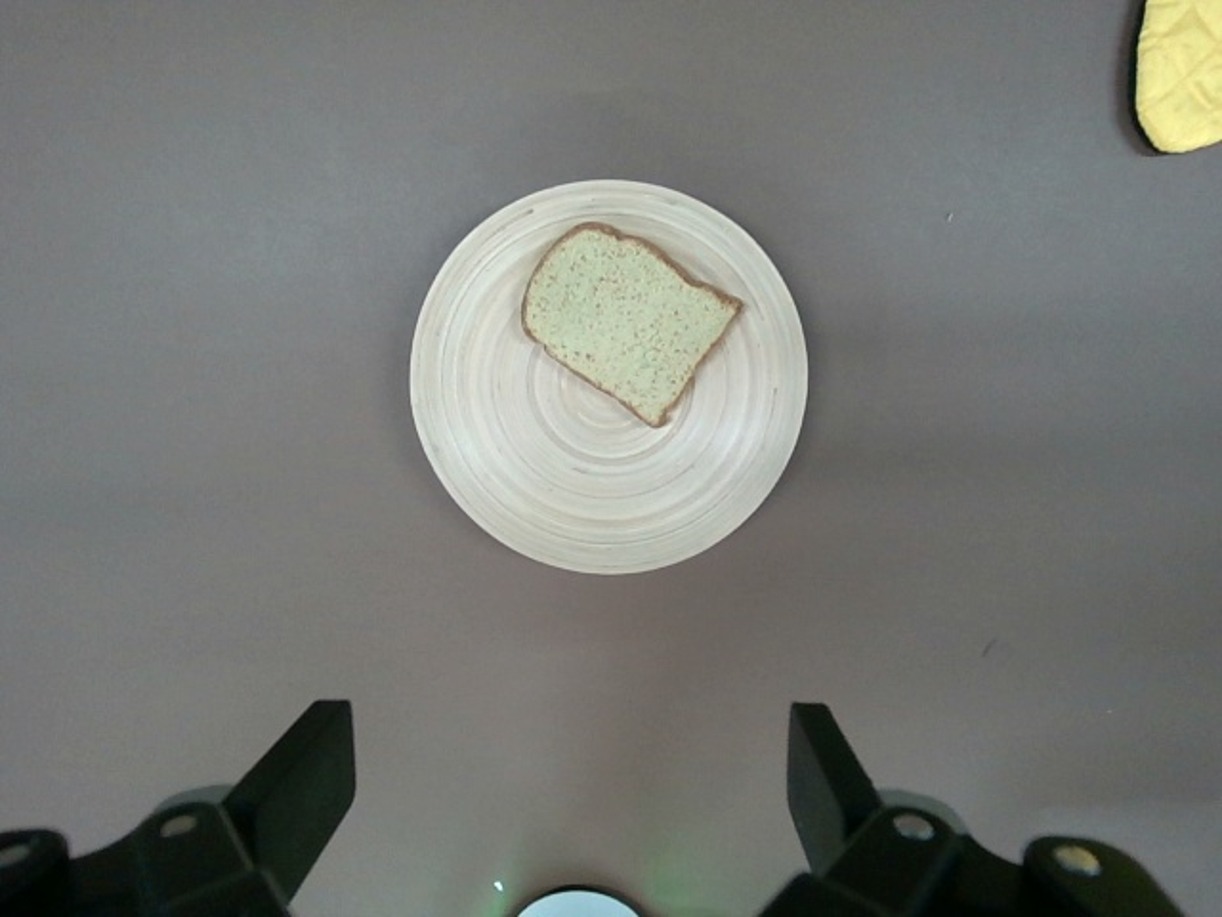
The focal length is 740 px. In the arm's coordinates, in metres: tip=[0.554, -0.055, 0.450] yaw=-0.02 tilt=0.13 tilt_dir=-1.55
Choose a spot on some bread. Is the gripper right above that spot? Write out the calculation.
Bread: pixel (613, 310)
Where the gripper would land: (601, 425)
Gap right in the image ≈ 0.011 m
Gap up in the image ≈ 0.091 m
Image right, in the arm's axes = (cos(yaw), sin(yaw)) = (cos(-0.02), sin(-0.02)) = (1.000, -0.020)
Image up, in the arm's axes = (-sin(yaw), cos(yaw)) = (0.020, 1.000)
Move = gap right * image right + gap up * image up = 0.011 * (1.000, -0.020) + 0.091 * (0.020, 1.000) = (0.013, 0.091) m
New position = tip + move = (0.554, -0.055) + (0.013, 0.091) = (0.567, 0.036) m
Length of the move = sqrt(0.013^2 + 0.091^2) = 0.092 m
Lined up (within 0.02 m)? 0.092 >= 0.02, so no
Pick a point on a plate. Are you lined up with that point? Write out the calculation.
Plate: pixel (592, 491)
Where the gripper would land: (601, 425)
Gap right in the image ≈ -0.009 m
Gap up in the image ≈ -0.054 m
Image right, in the arm's axes = (cos(yaw), sin(yaw)) = (cos(-0.02), sin(-0.02)) = (1.000, -0.020)
Image up, in the arm's axes = (-sin(yaw), cos(yaw)) = (0.020, 1.000)
Move = gap right * image right + gap up * image up = -0.009 * (1.000, -0.020) + (-0.054) * (0.020, 1.000) = (-0.010, -0.054) m
New position = tip + move = (0.554, -0.055) + (-0.010, -0.054) = (0.544, -0.109) m
Length of the move = sqrt((-0.010)^2 + (-0.054)^2) = 0.055 m
Lined up (within 0.02 m)? 0.055 >= 0.02, so no
